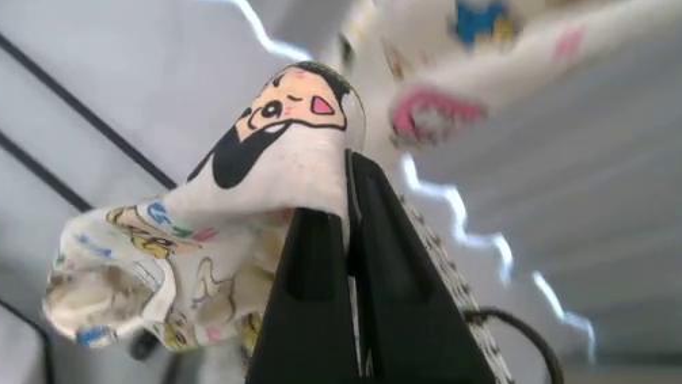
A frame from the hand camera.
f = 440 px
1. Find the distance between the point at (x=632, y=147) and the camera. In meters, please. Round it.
Around 0.98 m
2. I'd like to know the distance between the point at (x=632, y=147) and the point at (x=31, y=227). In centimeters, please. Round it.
Around 118 cm
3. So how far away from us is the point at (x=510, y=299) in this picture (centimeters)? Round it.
Around 129 cm
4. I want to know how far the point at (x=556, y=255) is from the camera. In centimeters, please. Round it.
Around 129 cm
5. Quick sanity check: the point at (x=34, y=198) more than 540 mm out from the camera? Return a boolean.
True
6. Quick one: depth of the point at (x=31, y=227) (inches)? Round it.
Around 27 in
